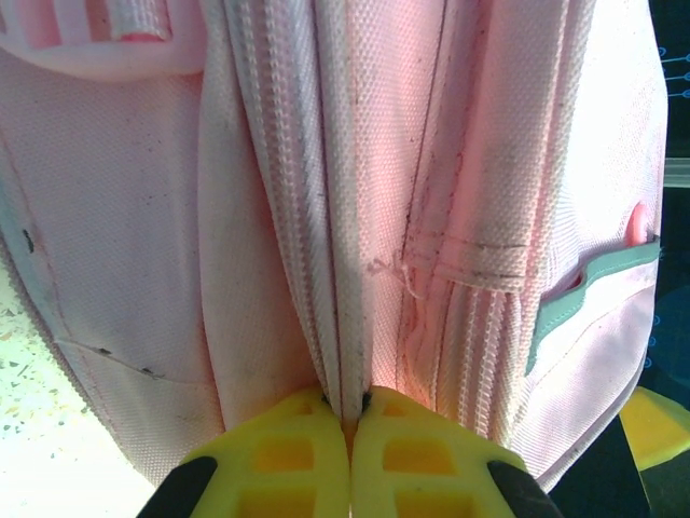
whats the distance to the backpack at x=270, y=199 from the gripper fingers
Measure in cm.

approx. 5.2 cm

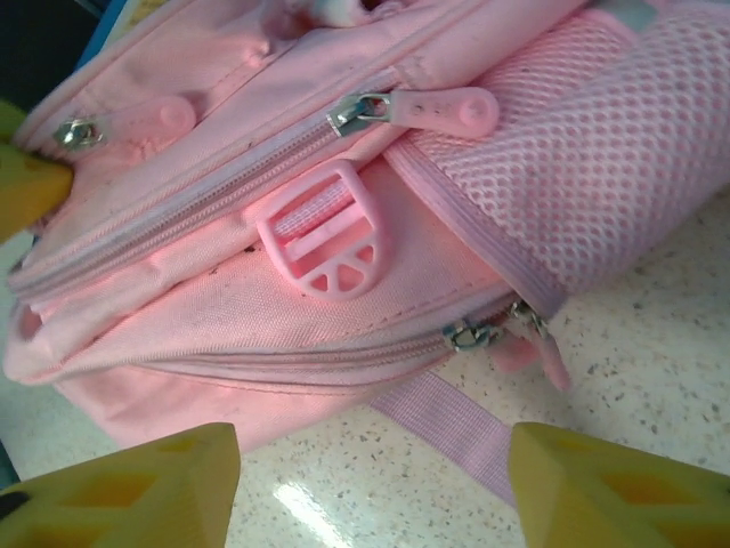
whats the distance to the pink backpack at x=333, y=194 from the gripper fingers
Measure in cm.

approx. 7.0 cm

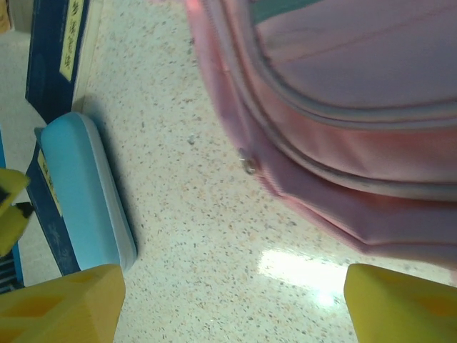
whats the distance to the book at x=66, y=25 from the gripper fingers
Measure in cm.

approx. 34.4 cm

